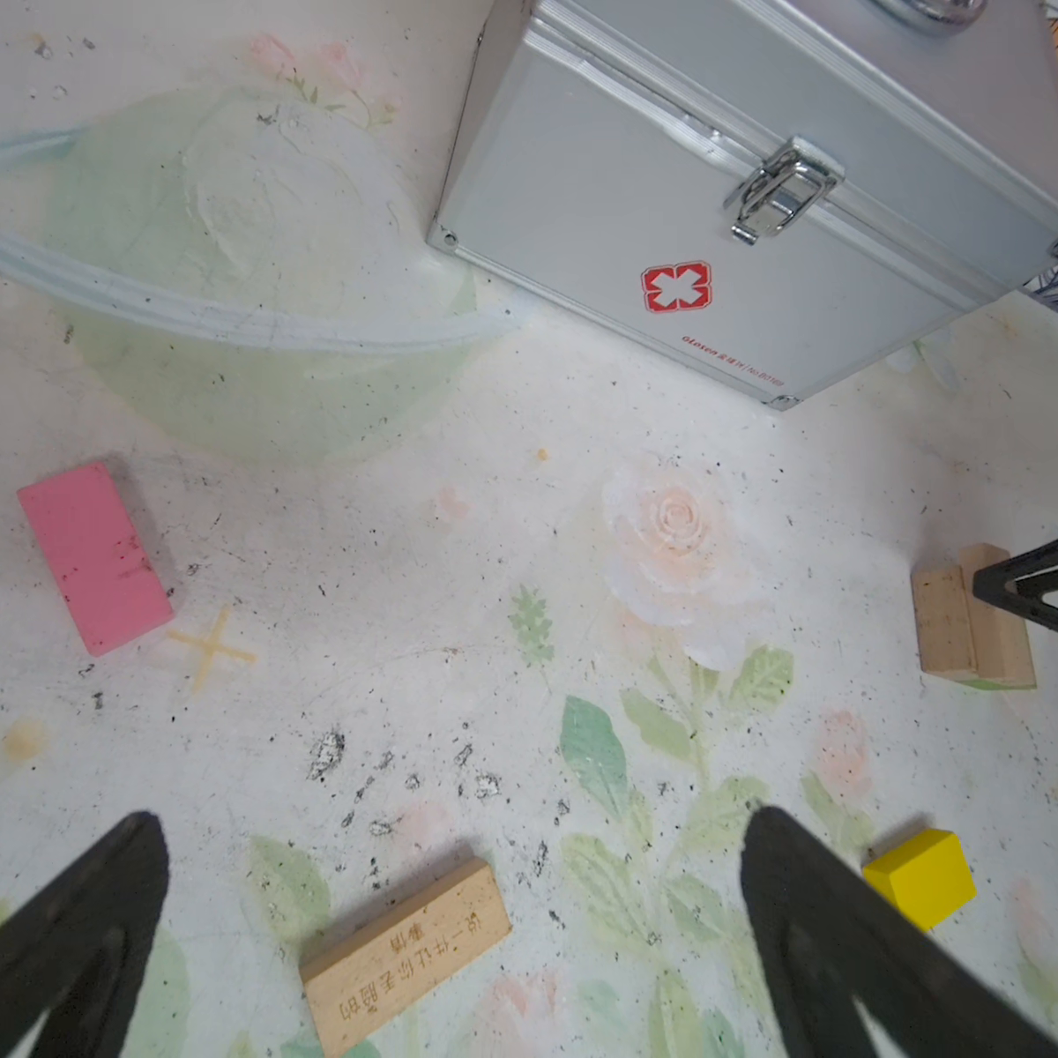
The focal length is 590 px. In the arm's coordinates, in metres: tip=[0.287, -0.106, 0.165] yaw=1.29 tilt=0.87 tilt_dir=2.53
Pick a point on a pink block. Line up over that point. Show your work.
Pink block: at (83, 526)
Spot straight below the gripper: (309, 787)
Offset right in the image ≈ -0.088 m
Offset up in the image ≈ 0.084 m
Image right, in the arm's axes = (cos(yaw), sin(yaw)) = (cos(1.29), sin(1.29)) = (0.277, 0.961)
Image up, in the arm's axes = (-sin(yaw), cos(yaw)) = (-0.961, 0.277)
Move = offset right × image right + offset up × image up = -0.088 × (0.277, 0.961) + 0.084 × (-0.961, 0.277) = (-0.105, -0.061) m
Goal = tip + move = (0.287, -0.106) + (-0.105, -0.061) = (0.182, -0.167) m
Distance to move = √((-0.105)² + (-0.061)²) = 0.121 m
Lined up already (within 0.02 m)? 0.121 ≥ 0.02, so no
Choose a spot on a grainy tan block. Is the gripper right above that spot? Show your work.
Grainy tan block: at (365, 979)
Spot straight below the gripper: (309, 787)
Offset right in the image ≈ 0.022 m
Offset up in the image ≈ -0.057 m
Image right, in the arm's axes = (cos(yaw), sin(yaw)) = (cos(1.29), sin(1.29)) = (0.277, 0.961)
Image up, in the arm's axes = (-sin(yaw), cos(yaw)) = (-0.961, 0.277)
Move = offset right × image right + offset up × image up = 0.022 × (0.277, 0.961) + (-0.057) × (-0.961, 0.277) = (0.061, 0.005) m
Goal = tip + move = (0.287, -0.106) + (0.061, 0.005) = (0.348, -0.101) m
Distance to move = √(0.061² + 0.005²) = 0.061 m
Lined up (within 0.02 m)? 0.061 ≥ 0.02, so no
